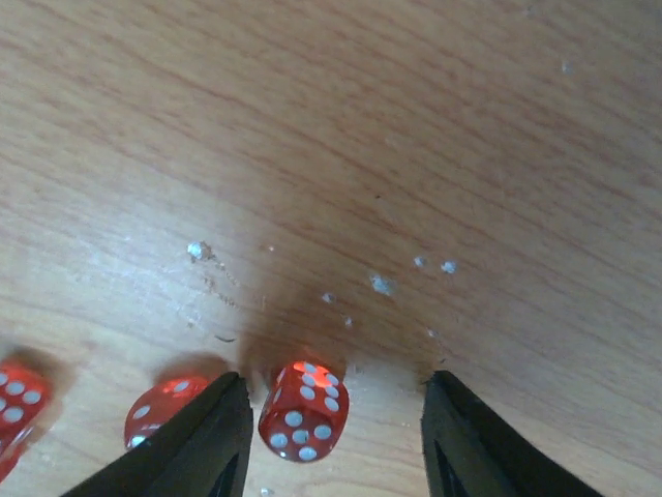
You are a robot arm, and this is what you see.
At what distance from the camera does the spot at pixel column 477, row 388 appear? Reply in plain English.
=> The camera depth at the spot at pixel column 477, row 388 is 100 millimeters.
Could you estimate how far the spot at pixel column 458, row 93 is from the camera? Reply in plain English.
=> The camera's distance to the spot at pixel column 458, row 93 comes out to 78 millimeters.
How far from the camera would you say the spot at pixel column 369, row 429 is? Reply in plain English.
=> The spot at pixel column 369, row 429 has a depth from the camera of 104 millimeters.
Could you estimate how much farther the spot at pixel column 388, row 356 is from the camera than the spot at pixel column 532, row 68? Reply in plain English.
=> The spot at pixel column 388, row 356 is more remote from the camera than the spot at pixel column 532, row 68 by 21 millimeters.
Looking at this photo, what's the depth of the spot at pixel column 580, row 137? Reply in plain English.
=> From where the picture was taken, the spot at pixel column 580, row 137 is about 80 millimeters away.
